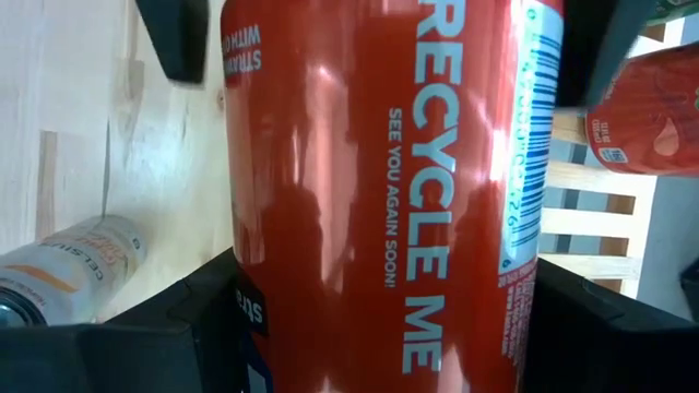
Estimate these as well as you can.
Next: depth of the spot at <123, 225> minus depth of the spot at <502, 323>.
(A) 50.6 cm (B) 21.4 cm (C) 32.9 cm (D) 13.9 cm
(B)
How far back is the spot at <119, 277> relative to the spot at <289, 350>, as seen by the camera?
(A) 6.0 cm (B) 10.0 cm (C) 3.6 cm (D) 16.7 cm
(D)
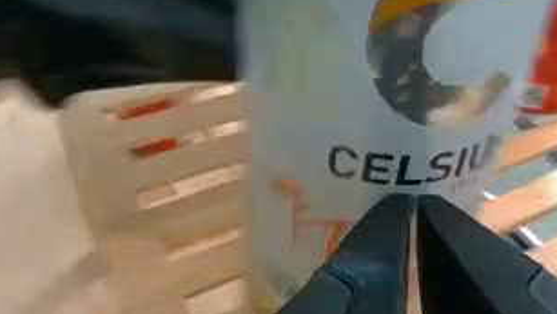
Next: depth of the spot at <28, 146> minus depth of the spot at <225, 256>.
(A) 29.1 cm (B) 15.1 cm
(A)
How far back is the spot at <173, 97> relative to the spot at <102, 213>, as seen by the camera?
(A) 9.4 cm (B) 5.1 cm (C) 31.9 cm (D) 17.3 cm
(B)
